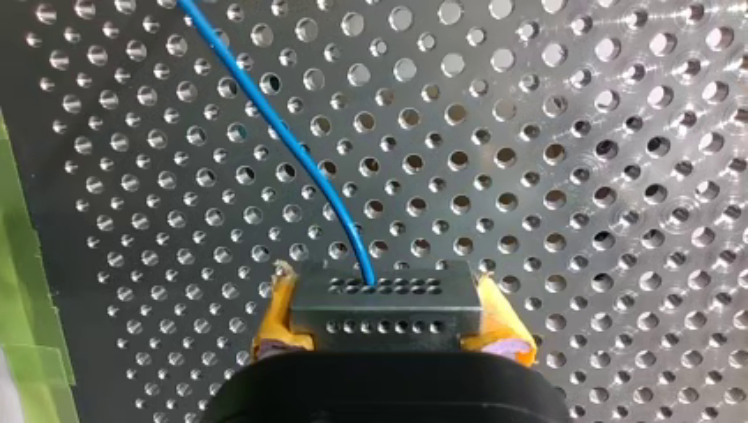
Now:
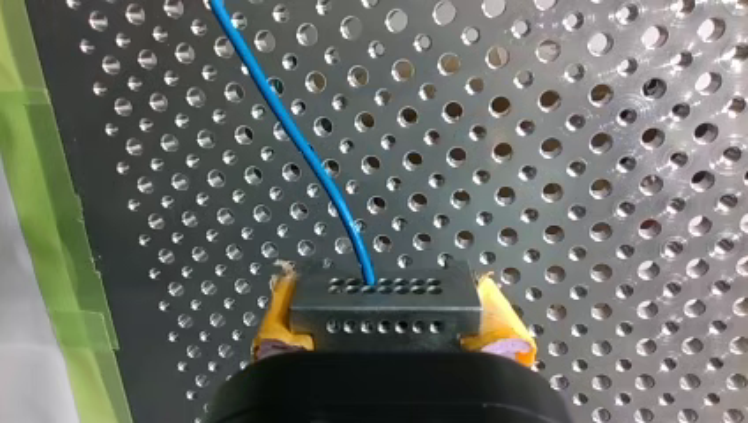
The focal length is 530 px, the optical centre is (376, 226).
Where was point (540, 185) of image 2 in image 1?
[540, 195]
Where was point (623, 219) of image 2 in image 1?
[626, 228]
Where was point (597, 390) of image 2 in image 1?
[594, 403]
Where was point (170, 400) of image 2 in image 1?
out of view
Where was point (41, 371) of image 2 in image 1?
out of view
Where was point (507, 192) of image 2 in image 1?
[504, 202]
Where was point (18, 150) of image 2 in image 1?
out of view
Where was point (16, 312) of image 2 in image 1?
out of view
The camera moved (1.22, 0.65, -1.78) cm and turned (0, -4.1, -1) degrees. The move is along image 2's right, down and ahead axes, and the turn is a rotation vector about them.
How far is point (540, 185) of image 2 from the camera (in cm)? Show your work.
In image 1: (540, 195)
Lens distortion: small
Without the rotation = (540, 195) rotated by (0, 4.1, 1) degrees = (583, 197)
Shift in x = 583 - 540 = 43 px
Pixels from centre = 583 - 376 = 207 px
Depth = (focal length * move right - pixels from centre * move ahead) / shift = (530 * 1.22 - 207 * (-1.78)) / 43 = (646.6 - (-368.46)) / 43 = 1015.06 / 43 = 23.6 cm
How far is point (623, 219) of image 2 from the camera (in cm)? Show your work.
In image 1: (626, 228)
Lens distortion: small
Without the rotation = (626, 228) rotated by (0, 4.1, 1) degrees = (674, 233)
Shift in x = 674 - 623 = 51 px
Pixels from centre = 674 - 376 = 298 px
Depth = (focal length * move right - pixels from centre * move ahead) / shift = (530 * 1.22 - 298 * (-1.78)) / 51 = (646.6 - (-530.44)) / 51 = 1177.04 / 51 = 23.1 cm
